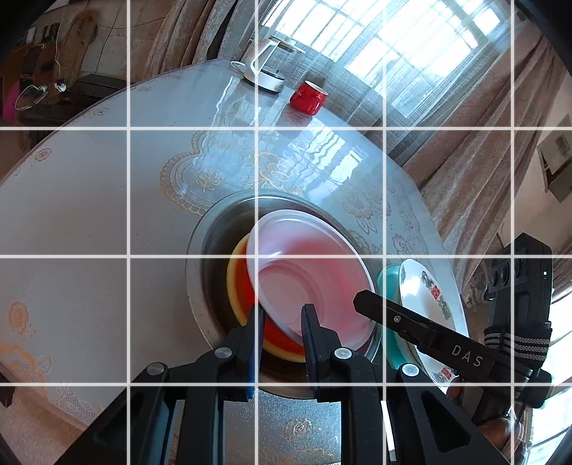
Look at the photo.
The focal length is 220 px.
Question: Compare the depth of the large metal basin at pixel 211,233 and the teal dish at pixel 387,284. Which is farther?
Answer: The teal dish.

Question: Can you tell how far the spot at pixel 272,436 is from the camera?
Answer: About 12.3 centimetres.

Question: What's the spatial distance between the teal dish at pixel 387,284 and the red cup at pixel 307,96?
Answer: About 52.4 centimetres.

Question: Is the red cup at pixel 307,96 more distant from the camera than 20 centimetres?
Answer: Yes.

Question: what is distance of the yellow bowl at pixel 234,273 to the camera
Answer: About 13.6 centimetres.

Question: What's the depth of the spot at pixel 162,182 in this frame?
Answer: About 21.1 centimetres.

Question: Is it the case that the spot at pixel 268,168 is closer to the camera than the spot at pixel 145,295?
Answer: No.

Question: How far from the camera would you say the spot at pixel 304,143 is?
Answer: About 44.9 centimetres.

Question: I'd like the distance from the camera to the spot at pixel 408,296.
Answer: About 29.1 centimetres.

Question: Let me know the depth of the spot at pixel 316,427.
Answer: About 14.3 centimetres.

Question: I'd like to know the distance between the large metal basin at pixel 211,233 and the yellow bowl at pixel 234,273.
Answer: About 3.3 centimetres.

